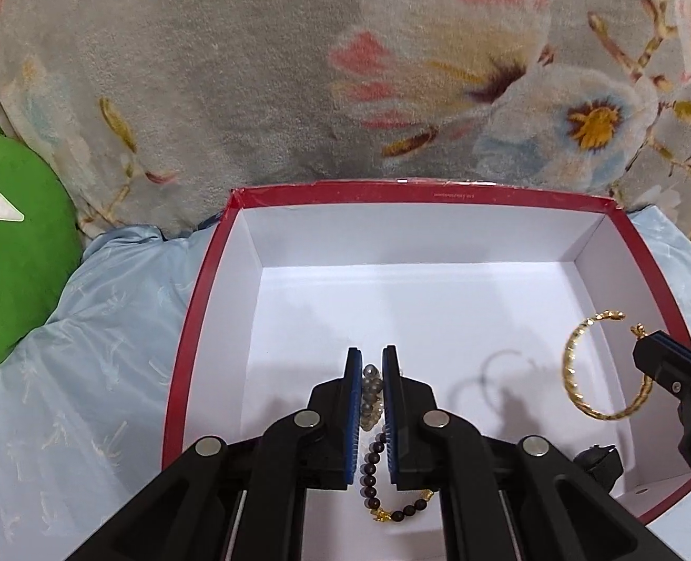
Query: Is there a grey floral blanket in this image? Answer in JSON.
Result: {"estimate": true}
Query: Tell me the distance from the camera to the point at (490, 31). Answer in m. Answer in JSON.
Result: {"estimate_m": 0.173}
